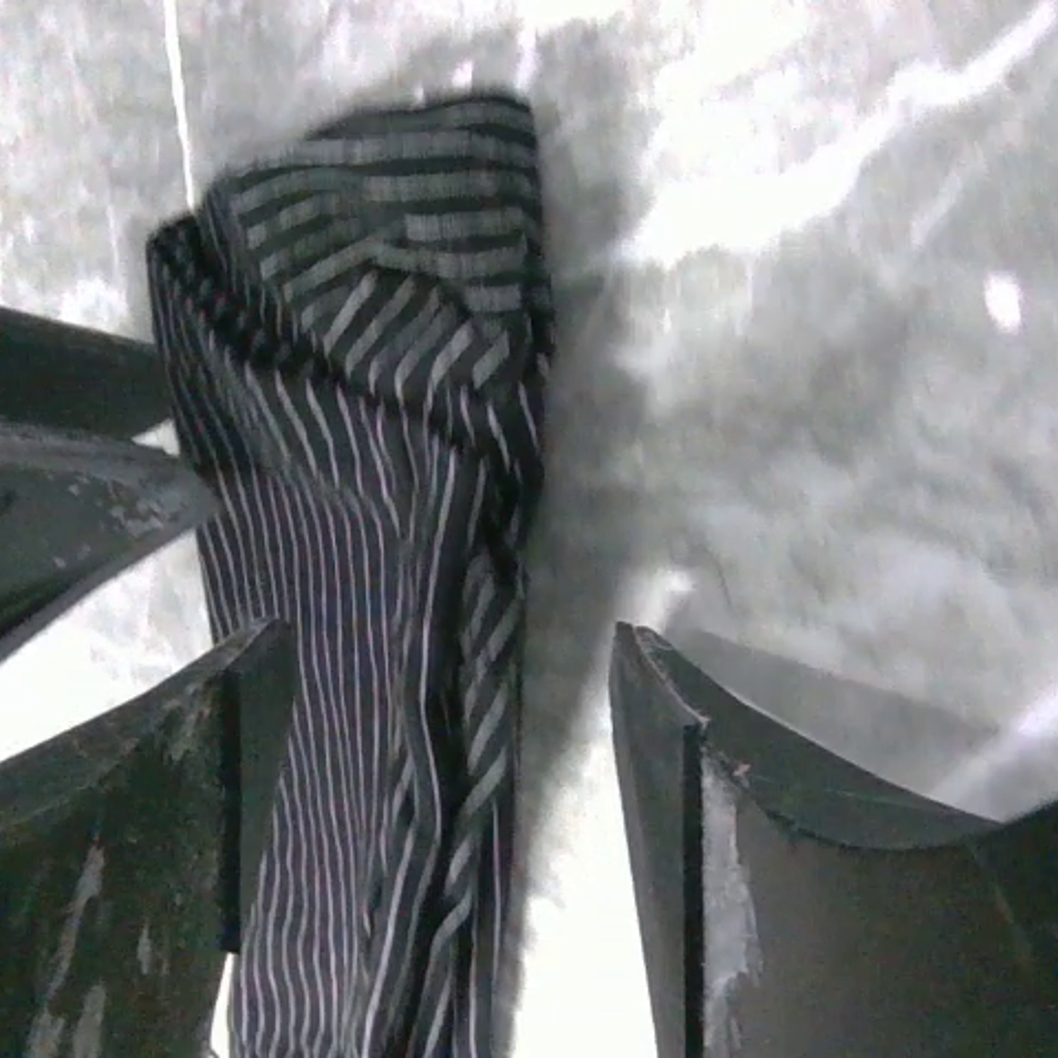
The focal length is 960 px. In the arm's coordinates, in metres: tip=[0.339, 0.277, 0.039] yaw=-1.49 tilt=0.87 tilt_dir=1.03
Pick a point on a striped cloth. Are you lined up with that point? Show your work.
Striped cloth: pixel (351, 281)
Spot straight below the gripper: (504, 617)
Gap right in the picture: about -0.032 m
Gap up in the picture: about 0.052 m
Picture right, in the arm's axes = (cos(yaw), sin(yaw)) = (cos(-1.49), sin(-1.49)) = (0.081, -0.997)
Picture up, in the arm's axes = (-sin(yaw), cos(yaw)) = (0.997, 0.081)
Move = gap right * picture right + gap up * picture up = -0.032 * (0.081, -0.997) + 0.052 * (0.997, 0.081) = (0.049, 0.036) m
Target = tip + move = (0.339, 0.277) + (0.049, 0.036) = (0.388, 0.313) m
Length of the move = sqrt(0.049^2 + 0.036^2) = 0.061 m
Lined up (within 0.02 m)? 0.061 >= 0.02, so no
